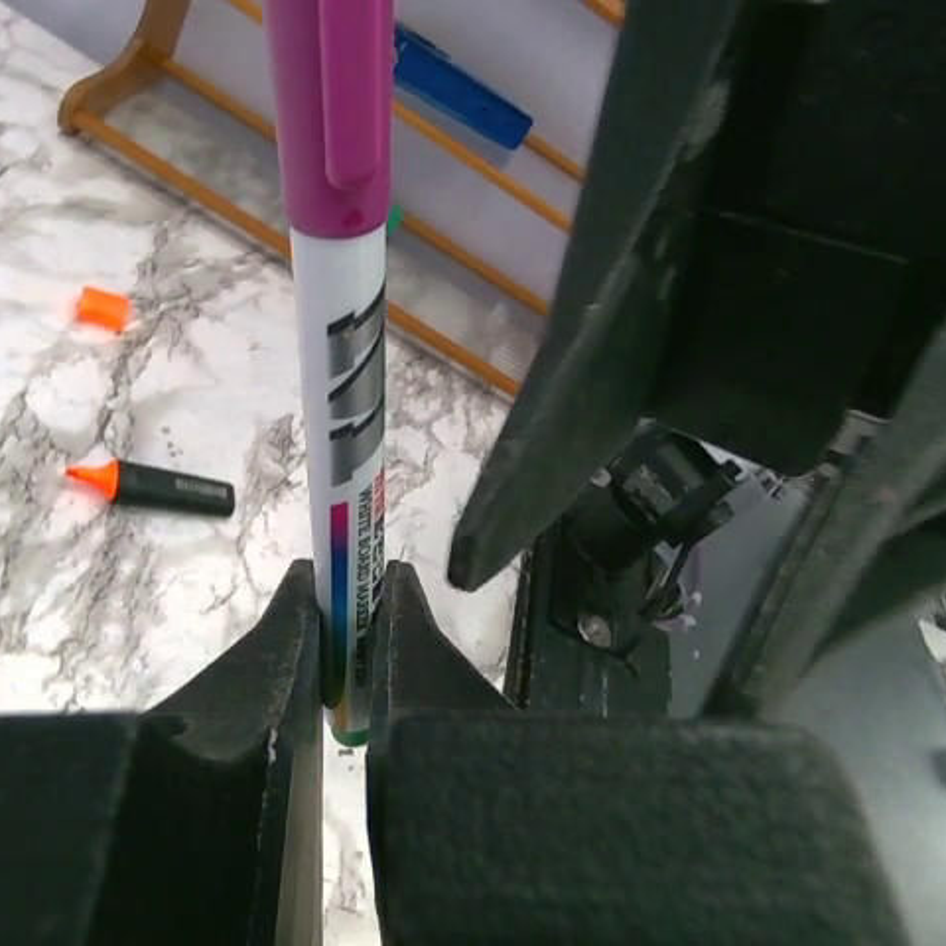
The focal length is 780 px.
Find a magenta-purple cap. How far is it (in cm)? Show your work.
Pixel: (330, 44)
Edges: (276, 119), (389, 119)
Apparent size = 389 - 276 = 113 px
Actual size ~ 1.0 cm
Depth = focal length * actual size / apparent size = 780 * 1.0 / 113 = 6.9 cm
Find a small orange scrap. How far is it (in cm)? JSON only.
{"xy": [105, 310], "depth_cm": 52.3}
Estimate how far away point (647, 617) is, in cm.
62.2
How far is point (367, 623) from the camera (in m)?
0.115
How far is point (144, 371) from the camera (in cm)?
52.3
